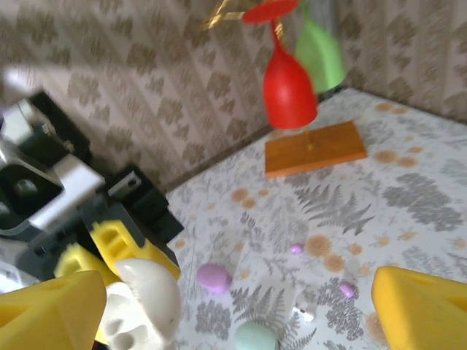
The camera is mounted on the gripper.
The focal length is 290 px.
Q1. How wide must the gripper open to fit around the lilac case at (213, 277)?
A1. 5.8 cm.

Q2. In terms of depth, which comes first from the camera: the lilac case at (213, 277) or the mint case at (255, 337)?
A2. The mint case.

